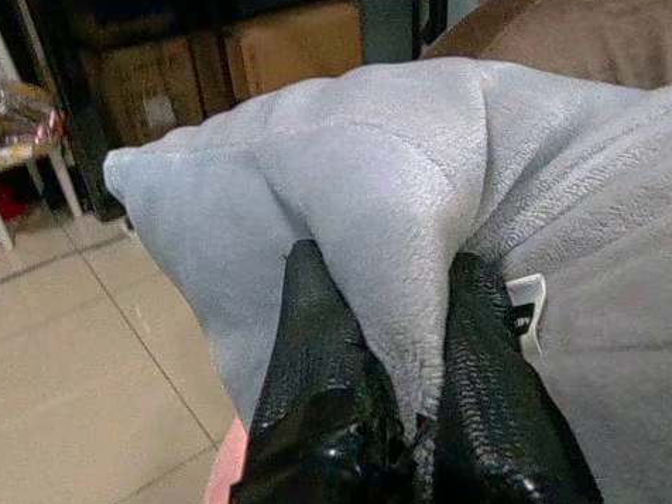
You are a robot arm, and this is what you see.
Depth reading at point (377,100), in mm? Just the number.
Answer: 104
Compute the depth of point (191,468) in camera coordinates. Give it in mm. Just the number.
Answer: 940
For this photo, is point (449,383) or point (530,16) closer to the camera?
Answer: point (449,383)
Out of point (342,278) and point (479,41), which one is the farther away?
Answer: point (479,41)
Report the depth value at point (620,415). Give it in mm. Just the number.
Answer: 78
